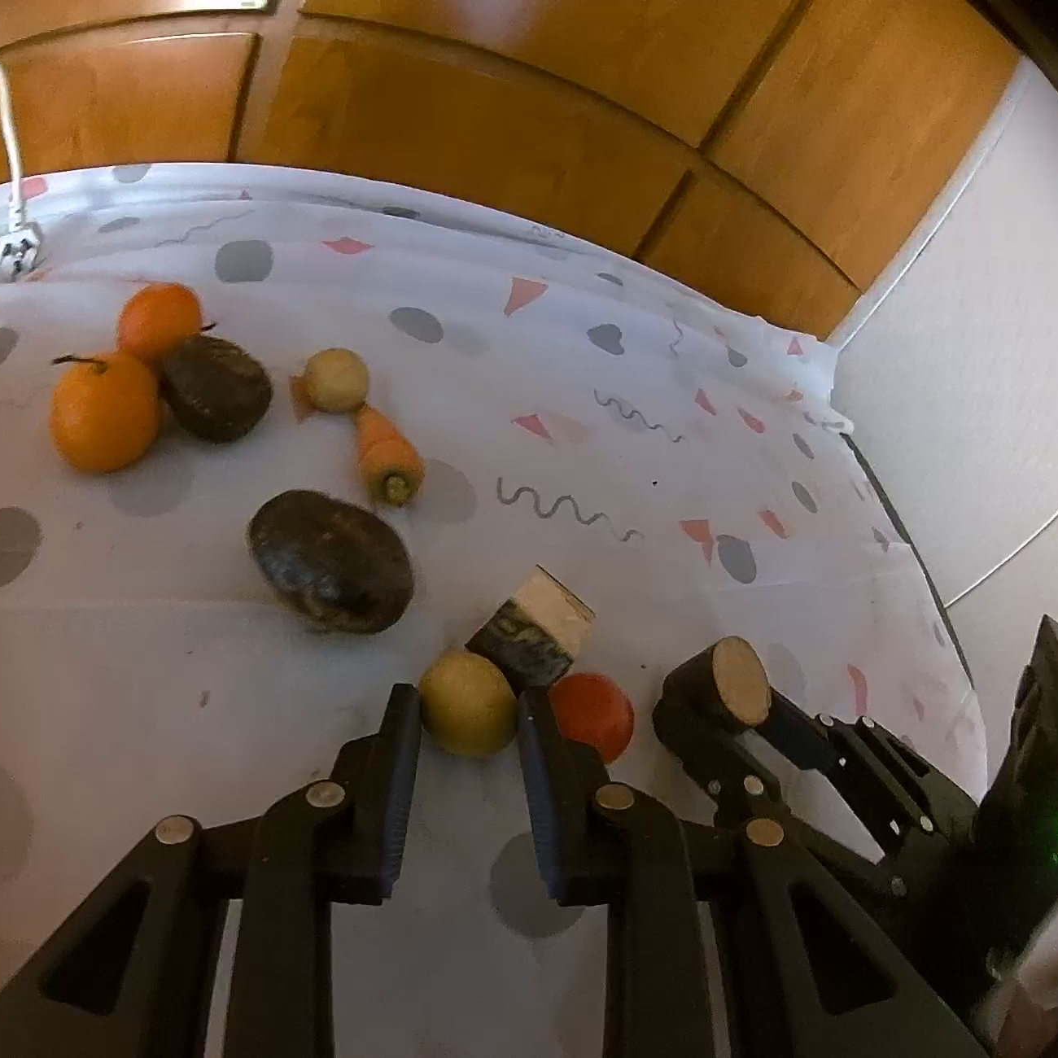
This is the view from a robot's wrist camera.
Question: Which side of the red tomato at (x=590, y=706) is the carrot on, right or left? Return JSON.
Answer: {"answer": "left"}

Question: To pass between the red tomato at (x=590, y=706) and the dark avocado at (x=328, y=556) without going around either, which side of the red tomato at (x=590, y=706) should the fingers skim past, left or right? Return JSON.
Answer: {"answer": "left"}

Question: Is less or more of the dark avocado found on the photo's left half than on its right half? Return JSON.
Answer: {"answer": "more"}

